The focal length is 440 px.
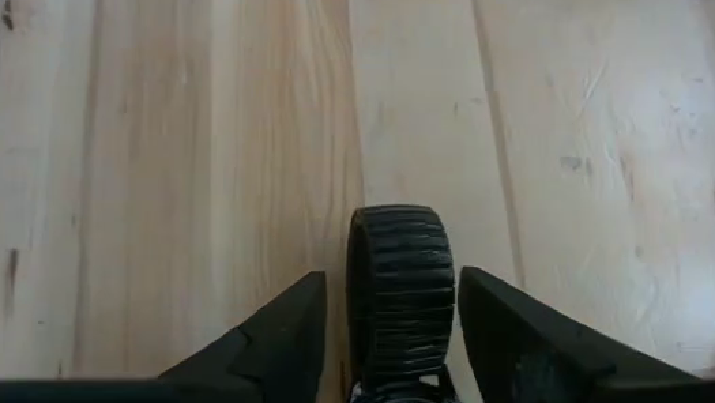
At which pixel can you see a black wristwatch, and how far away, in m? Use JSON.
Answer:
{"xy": [398, 287], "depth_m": 0.098}

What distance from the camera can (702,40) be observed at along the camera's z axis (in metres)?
0.165

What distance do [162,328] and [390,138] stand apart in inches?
3.28

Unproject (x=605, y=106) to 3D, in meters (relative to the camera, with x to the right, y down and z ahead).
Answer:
(0.085, -0.032, 0.151)

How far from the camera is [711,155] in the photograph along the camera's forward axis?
6.00 inches

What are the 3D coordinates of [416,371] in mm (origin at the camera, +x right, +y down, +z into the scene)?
(13, 39, 101)

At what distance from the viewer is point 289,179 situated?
0.128m

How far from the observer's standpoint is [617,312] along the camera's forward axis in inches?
5.21

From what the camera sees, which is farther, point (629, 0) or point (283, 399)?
point (629, 0)

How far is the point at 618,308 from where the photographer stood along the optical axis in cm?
13.3

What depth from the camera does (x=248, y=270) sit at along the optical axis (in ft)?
0.394

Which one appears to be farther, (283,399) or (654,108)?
(654,108)

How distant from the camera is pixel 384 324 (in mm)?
98

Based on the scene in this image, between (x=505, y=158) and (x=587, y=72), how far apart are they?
0.048m

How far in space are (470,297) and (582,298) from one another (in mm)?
56

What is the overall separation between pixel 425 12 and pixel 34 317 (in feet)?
0.479

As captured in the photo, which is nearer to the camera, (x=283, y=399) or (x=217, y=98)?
(x=283, y=399)

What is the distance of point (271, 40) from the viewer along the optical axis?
0.457 feet
